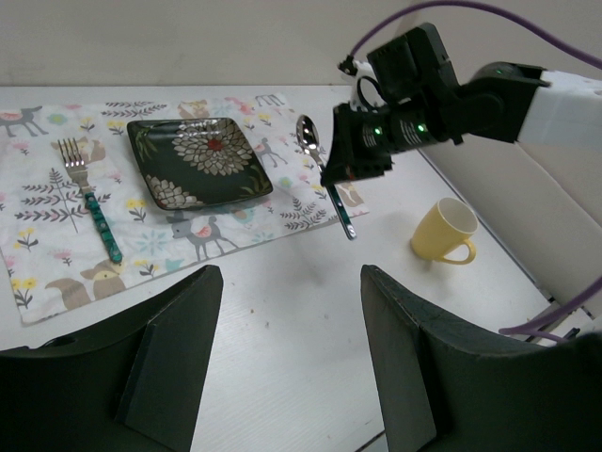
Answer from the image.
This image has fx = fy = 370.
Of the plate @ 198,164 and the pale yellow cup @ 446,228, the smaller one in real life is the pale yellow cup.
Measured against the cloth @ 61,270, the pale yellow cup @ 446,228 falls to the right in the image.
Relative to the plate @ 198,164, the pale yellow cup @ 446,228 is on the right in the image.
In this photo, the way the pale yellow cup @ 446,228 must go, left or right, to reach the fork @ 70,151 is left.
